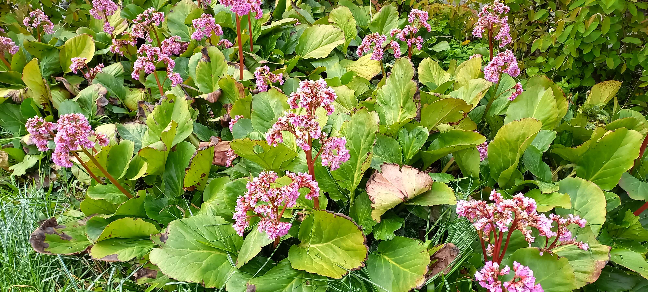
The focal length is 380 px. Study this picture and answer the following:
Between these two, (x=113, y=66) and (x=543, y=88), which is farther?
(x=113, y=66)

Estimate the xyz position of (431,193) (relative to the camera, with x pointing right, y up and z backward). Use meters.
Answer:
(0.50, -0.22, -1.77)

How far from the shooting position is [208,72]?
2699 mm

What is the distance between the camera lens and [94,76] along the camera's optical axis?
293 centimetres

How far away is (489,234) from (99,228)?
72.3 inches

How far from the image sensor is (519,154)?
1825mm

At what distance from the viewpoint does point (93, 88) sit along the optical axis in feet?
9.04

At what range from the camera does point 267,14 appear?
136 inches

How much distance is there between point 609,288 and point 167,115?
93.9 inches

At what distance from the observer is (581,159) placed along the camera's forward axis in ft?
6.42

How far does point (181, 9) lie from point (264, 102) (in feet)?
6.04

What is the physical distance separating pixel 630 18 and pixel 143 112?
143 inches

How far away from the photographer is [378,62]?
304cm

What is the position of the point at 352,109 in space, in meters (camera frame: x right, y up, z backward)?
(0.18, 0.23, -2.40)

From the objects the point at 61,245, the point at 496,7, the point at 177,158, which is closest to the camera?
the point at 61,245

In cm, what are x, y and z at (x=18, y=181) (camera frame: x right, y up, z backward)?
(-205, -24, -256)

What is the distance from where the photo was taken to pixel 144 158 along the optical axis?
1997mm

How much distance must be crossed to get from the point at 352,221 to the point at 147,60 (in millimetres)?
1831

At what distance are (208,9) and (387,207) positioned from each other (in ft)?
9.85

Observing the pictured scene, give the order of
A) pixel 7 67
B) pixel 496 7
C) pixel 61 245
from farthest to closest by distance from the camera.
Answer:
pixel 7 67, pixel 496 7, pixel 61 245

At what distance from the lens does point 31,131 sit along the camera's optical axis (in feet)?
5.79

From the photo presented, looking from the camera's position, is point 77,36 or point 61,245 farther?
point 77,36

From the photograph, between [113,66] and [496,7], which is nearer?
[496,7]
